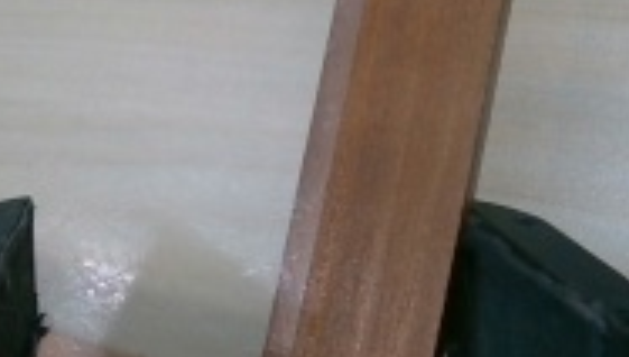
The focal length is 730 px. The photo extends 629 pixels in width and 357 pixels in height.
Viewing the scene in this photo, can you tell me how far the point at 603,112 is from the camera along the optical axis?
165 mm

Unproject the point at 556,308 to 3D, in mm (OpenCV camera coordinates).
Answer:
(23, 13, 76)

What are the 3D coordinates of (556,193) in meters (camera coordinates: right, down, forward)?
(0.048, 0.003, 0.160)

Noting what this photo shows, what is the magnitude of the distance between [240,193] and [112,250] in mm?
36

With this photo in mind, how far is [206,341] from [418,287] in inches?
3.40

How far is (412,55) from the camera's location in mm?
94

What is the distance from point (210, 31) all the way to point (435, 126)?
12.0 cm

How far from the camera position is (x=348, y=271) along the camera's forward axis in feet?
0.30

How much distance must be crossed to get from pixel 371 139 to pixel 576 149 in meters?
0.08

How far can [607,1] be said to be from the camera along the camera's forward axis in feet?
0.57

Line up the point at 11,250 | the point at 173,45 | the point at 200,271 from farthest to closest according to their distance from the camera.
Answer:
the point at 173,45, the point at 200,271, the point at 11,250

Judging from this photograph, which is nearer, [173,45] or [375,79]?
[375,79]

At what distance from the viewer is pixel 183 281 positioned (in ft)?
0.56

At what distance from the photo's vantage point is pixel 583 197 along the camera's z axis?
0.16 m

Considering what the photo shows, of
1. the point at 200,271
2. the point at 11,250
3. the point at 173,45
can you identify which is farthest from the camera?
the point at 173,45

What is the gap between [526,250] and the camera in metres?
0.08

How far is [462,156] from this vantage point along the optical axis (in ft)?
0.29

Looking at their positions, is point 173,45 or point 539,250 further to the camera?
point 173,45

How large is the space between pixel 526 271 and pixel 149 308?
10.9 cm

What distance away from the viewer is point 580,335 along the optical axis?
0.239 ft

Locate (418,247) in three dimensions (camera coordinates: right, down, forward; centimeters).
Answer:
(1.2, 0.8, 8.9)

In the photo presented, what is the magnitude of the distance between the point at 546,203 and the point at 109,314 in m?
0.10

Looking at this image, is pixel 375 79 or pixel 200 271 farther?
pixel 200 271
